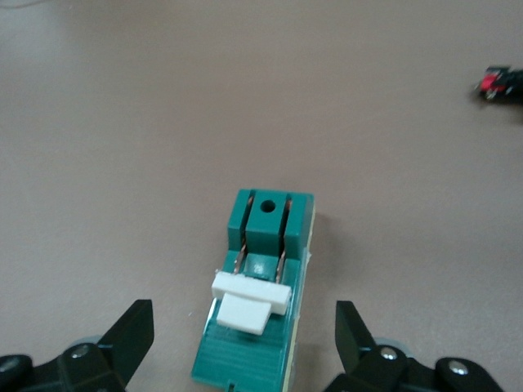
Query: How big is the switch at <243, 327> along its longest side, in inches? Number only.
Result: 0.9
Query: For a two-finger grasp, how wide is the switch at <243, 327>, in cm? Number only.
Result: 1.4
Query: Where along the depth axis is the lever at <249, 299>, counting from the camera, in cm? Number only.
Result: 15.3
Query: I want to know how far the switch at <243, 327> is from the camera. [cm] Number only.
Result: 14.5
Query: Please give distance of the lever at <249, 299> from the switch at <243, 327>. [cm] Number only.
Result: 1.3
